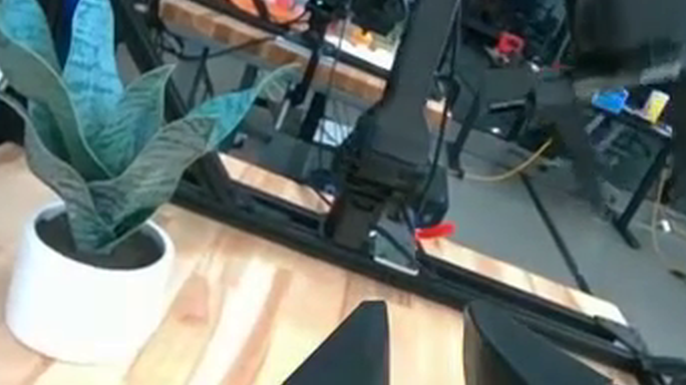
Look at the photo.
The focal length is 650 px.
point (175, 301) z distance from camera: 53.8 centimeters
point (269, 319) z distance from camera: 56.2 centimeters
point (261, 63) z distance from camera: 163.2 centimeters
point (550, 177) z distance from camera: 508.5 centimeters
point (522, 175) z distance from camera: 477.4 centimeters
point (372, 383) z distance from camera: 7.5 centimeters
